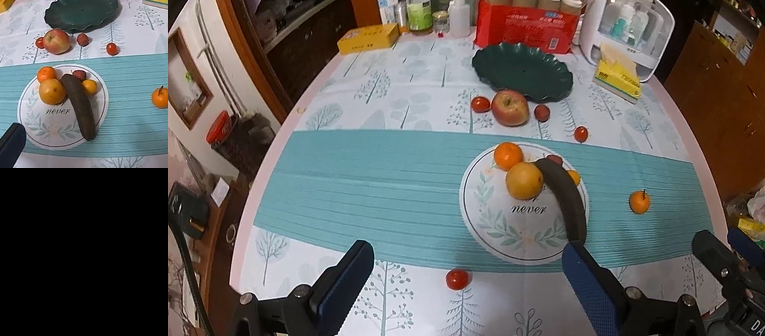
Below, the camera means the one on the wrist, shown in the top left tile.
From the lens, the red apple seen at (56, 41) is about 412 mm away.
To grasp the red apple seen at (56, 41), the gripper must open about 66 mm.
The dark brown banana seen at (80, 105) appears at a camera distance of 307 mm.
